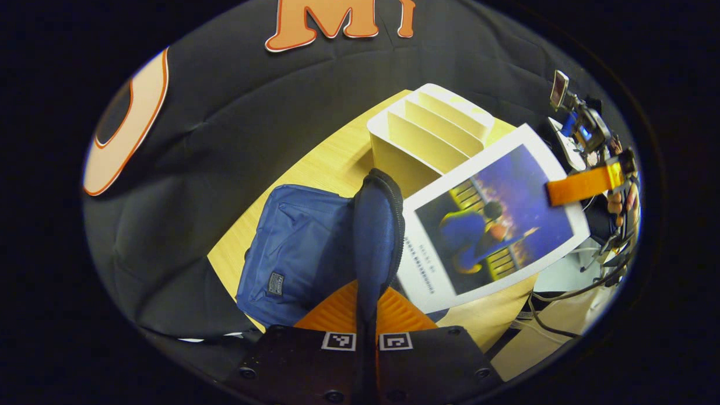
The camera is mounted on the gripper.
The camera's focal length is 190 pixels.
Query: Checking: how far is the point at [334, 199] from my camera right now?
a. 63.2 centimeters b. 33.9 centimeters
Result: b
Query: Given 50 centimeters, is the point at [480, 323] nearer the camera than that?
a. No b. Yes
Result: b
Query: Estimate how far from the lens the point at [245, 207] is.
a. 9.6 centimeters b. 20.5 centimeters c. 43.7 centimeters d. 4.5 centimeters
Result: c
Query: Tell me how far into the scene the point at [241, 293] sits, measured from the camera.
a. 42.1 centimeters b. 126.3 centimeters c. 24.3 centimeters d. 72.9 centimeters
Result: c
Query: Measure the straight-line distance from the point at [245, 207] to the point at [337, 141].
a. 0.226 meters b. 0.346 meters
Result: b
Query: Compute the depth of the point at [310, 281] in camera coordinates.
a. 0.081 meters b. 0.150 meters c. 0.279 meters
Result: c
